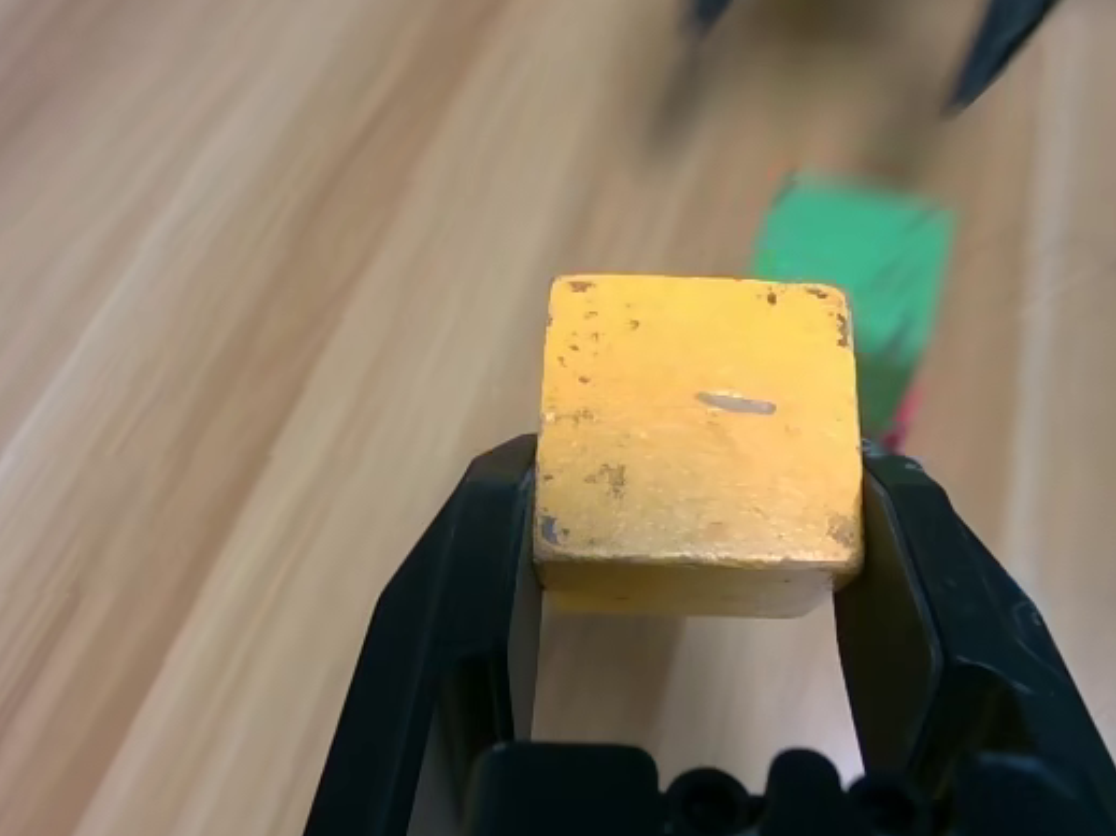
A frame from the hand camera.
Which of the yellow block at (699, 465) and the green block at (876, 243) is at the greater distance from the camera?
The green block.

